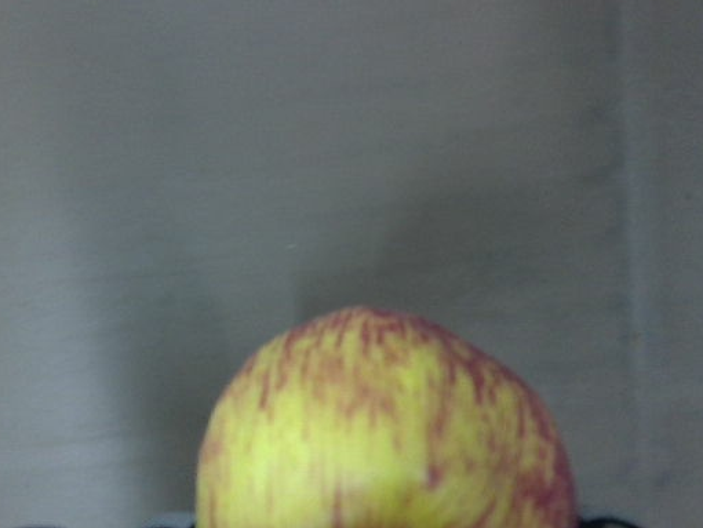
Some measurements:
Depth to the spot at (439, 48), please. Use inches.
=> 8.0 inches
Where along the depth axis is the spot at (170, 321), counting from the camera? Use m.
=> 0.217 metres
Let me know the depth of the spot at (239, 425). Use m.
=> 0.111 metres
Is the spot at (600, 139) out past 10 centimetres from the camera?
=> yes
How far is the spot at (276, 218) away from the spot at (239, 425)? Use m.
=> 0.110 metres
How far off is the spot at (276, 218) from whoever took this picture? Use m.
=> 0.212 metres
